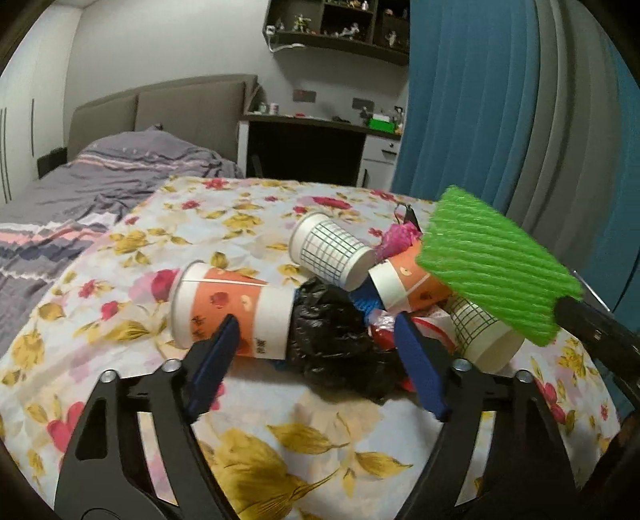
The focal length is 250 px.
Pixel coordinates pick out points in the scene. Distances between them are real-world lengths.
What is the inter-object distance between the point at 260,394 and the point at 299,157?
5.187 feet

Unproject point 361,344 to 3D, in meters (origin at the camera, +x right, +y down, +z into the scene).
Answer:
(0.028, 0.056, 0.142)

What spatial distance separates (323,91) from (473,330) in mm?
1921

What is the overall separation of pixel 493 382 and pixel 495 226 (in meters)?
0.10

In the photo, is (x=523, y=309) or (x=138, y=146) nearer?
(x=523, y=309)

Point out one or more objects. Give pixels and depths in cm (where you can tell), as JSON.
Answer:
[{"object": "grid-patterned cup", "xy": [330, 249], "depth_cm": 24.4}, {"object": "orange paper cup", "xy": [232, 310]}, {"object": "flowered tablecloth", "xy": [279, 208], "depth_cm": 45.0}, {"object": "desk", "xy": [316, 148], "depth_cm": 146.7}, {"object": "crumpled black plastic bag", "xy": [340, 344], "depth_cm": 14.1}, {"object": "bed", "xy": [99, 180]}]

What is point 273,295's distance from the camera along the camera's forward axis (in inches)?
6.29

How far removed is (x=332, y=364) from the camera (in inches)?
5.80

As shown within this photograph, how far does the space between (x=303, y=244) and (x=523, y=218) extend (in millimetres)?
642

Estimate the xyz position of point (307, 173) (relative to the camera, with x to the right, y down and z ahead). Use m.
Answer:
(-0.059, -0.547, 1.587)

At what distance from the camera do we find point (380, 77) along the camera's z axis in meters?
1.51

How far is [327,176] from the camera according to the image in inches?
60.81

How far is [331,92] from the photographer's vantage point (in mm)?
1578

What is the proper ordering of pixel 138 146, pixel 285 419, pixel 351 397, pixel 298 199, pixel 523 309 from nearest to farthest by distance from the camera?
pixel 523 309, pixel 285 419, pixel 351 397, pixel 298 199, pixel 138 146

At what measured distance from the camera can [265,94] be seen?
1530mm

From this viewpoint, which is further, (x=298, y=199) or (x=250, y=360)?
(x=298, y=199)

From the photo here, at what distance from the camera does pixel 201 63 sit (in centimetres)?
128.0

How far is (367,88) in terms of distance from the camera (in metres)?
1.57
